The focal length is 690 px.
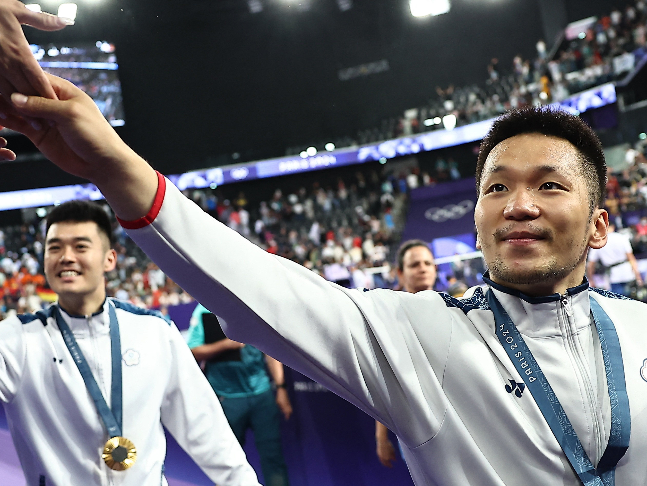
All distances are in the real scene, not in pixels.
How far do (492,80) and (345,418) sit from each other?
66.7ft

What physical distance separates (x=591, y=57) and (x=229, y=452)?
68.0ft

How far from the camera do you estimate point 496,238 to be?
131 cm

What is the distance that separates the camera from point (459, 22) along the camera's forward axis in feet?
80.5

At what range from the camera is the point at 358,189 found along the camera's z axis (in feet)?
78.9

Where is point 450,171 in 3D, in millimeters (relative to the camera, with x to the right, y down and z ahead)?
(4243, -2393, 23389)

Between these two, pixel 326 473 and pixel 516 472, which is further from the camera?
pixel 326 473

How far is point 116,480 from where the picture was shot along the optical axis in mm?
2225

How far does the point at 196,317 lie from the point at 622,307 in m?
3.87

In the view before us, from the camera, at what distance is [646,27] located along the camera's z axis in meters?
19.7

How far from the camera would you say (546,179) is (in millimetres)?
1331

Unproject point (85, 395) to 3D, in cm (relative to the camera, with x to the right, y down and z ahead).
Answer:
(-81, 52, 233)

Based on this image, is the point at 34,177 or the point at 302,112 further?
the point at 302,112

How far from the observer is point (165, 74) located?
22.6 metres

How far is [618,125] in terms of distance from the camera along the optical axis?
771 inches

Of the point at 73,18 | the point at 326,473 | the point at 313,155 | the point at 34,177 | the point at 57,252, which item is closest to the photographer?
the point at 73,18

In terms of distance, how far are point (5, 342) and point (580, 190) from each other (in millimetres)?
1995

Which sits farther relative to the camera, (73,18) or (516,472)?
(516,472)

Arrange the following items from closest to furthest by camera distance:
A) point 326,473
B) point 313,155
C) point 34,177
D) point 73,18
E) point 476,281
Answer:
point 73,18, point 326,473, point 476,281, point 34,177, point 313,155

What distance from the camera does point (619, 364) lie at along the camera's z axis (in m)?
1.34

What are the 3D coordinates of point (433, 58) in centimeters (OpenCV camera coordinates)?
(396, -664, 2491)

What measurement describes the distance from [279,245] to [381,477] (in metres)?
17.1

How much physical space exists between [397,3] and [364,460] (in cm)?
2161
